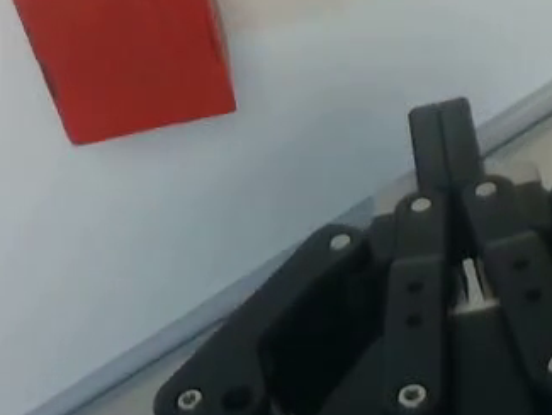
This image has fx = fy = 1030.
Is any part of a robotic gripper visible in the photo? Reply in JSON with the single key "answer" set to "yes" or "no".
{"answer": "yes"}
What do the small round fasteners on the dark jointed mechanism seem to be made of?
Shiny metal
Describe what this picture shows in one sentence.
A black gripper with closed fingers is held over a pale flat surface, with a red block lying at the upper left.
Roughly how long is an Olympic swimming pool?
50 metres
Estimate how far from the lens the red cube at (123,12) is. In centimeters, please. Round it. Number only.
28
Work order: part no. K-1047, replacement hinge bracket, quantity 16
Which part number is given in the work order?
K-1047
